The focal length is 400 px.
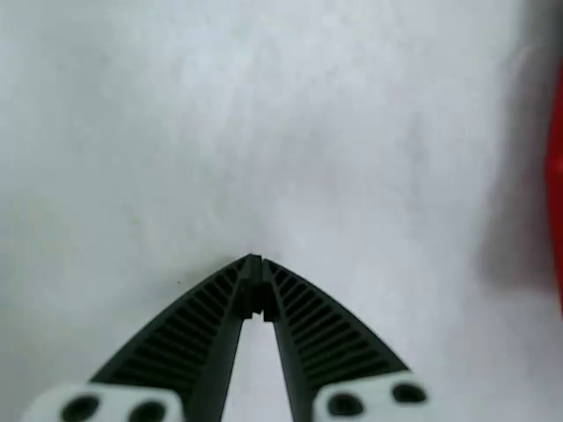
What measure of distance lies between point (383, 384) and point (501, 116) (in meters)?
0.096

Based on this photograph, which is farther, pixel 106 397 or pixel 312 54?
pixel 312 54

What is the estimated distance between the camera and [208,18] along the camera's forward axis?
0.129 meters

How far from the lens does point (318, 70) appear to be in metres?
0.129

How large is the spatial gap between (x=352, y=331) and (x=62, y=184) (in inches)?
4.22

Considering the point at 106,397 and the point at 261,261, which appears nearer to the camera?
the point at 106,397

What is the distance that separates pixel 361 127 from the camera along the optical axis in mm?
130

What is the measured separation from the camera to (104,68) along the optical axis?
0.433 ft

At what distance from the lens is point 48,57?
132mm

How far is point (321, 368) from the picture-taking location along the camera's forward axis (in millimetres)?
84

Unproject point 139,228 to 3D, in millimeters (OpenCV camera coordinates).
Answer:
(-48, 6, 136)

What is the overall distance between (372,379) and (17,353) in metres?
0.130

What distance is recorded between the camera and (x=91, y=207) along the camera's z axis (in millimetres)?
136

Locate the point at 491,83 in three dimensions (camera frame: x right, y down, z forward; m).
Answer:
(0.067, -0.040, 0.127)

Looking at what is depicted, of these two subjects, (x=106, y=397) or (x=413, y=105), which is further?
(x=413, y=105)

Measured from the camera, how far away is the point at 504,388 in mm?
135

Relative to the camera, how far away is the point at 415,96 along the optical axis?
0.128m

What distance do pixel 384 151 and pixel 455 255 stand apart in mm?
42

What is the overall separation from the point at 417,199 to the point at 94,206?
109mm

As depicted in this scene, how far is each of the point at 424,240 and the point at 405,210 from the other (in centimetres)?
1.2

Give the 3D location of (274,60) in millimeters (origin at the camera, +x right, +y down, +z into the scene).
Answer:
(-2, -49, 129)
